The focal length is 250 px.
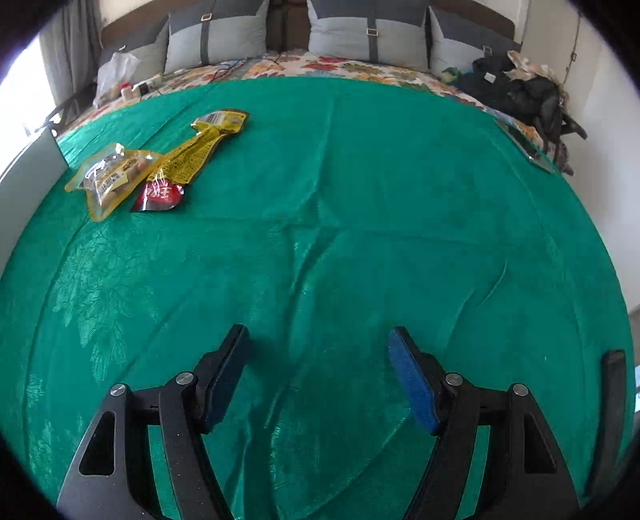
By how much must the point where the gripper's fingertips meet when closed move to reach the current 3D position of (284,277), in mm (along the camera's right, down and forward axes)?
(-20, -30, 15)

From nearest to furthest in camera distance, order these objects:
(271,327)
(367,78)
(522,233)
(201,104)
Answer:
(271,327)
(522,233)
(201,104)
(367,78)

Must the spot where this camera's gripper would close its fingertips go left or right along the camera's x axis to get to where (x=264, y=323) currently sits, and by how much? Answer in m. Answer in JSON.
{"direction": "left", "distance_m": 0.029}

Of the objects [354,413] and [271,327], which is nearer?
[354,413]

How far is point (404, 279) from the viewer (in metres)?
0.15

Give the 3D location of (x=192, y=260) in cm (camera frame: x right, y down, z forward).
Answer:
(-8.3, -0.4, 14.9)

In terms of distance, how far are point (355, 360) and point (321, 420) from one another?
36mm

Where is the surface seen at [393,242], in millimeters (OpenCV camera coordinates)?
(52, -16, 161)

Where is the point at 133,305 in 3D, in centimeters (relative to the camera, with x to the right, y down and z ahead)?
(-12.1, 2.6, 12.9)

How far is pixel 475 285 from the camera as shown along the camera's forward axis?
144 millimetres

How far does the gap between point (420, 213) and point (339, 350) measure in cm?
12.3

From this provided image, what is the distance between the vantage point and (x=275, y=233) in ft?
0.53

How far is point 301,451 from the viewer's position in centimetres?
9.3

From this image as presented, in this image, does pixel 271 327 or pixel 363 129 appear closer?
pixel 271 327

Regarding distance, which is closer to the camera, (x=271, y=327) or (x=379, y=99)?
(x=271, y=327)

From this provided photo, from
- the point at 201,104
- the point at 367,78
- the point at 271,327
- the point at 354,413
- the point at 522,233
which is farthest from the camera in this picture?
the point at 367,78

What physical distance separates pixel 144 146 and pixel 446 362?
1.286 feet

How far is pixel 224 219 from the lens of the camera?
0.553 ft

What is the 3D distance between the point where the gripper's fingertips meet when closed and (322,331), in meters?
0.003

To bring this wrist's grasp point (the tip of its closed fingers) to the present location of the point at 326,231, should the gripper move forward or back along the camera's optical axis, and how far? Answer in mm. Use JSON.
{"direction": "forward", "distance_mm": 35}

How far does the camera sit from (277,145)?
224 mm

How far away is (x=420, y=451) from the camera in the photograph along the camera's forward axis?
0.299 ft

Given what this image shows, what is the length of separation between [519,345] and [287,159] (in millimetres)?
242

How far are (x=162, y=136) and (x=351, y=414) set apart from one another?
36.6cm

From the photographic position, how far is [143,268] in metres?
0.14

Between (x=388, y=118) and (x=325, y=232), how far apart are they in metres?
0.22

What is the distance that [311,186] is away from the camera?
0.620ft
